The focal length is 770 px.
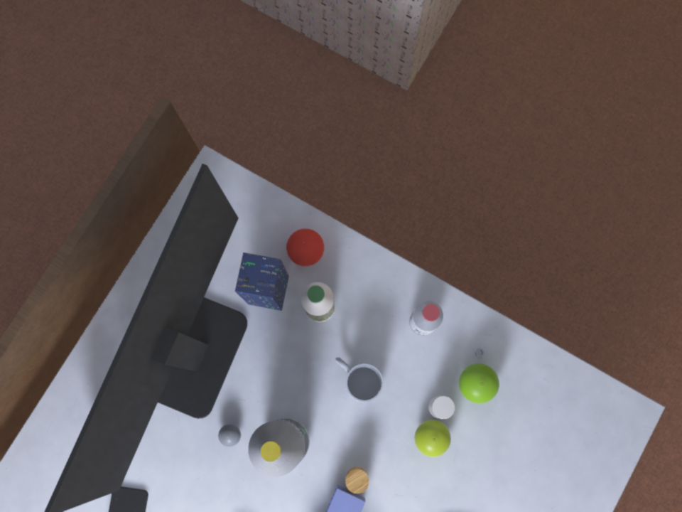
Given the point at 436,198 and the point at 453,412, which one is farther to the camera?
the point at 436,198

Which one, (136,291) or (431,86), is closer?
(136,291)

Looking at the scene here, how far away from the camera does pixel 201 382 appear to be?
58.69 inches

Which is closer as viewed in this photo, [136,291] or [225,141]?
[136,291]

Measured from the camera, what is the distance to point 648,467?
7.030ft

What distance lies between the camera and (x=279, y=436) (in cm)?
121.5

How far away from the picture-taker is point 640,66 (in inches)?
93.09

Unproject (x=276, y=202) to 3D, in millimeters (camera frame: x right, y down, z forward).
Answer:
(-130, -109, 1567)

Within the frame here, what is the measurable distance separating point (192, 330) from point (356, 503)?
0.453 m

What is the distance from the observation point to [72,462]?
3.473 ft

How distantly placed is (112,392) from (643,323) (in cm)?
162.7

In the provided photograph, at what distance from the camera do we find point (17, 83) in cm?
237.6

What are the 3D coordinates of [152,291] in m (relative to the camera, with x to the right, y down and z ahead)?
(-0.271, 0.051, 1.111)

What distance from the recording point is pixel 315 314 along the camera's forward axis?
1.394m

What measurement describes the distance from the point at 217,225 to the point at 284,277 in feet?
0.642

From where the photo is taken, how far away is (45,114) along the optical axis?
2.356 metres

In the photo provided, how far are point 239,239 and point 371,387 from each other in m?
0.394
